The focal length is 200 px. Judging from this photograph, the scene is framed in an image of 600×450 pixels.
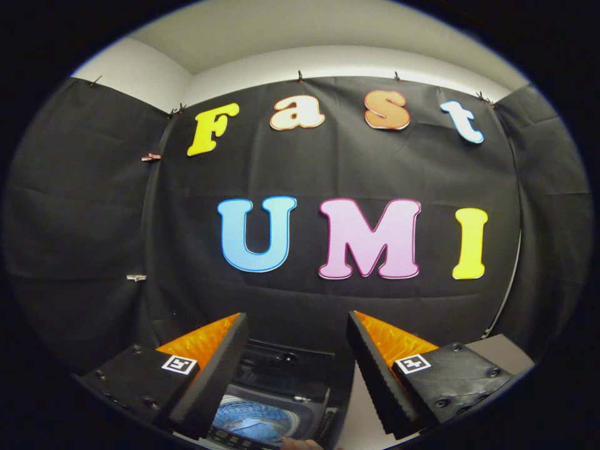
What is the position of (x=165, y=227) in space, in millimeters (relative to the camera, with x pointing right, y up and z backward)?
(-681, -9, -877)

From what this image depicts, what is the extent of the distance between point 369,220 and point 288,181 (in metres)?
0.339

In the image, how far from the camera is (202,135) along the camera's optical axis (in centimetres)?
91.1

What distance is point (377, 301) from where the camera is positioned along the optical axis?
62.7 centimetres

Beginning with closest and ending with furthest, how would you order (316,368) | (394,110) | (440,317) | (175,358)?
(175,358) → (316,368) → (440,317) → (394,110)

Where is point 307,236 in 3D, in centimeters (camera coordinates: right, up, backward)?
(2.7, -4.6, -71.9)

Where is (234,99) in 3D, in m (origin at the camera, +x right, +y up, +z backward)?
(-0.368, 0.826, -0.909)

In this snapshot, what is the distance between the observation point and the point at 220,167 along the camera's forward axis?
2.781ft

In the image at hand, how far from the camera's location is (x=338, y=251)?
0.687m

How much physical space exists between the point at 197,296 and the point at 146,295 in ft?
1.178

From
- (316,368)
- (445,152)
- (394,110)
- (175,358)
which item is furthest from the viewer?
(394,110)

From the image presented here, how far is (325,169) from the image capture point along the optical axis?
2.409ft

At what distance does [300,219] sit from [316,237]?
94mm

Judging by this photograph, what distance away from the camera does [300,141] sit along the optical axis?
2.536 feet

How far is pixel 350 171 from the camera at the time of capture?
712 mm

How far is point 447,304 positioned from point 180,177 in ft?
4.444

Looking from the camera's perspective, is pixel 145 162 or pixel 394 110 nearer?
pixel 394 110

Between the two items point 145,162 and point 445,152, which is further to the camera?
point 145,162

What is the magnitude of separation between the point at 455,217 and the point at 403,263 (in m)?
0.284

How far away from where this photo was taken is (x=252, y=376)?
0.368 metres

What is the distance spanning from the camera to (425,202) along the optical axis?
0.630 m

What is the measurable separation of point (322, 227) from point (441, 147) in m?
0.624
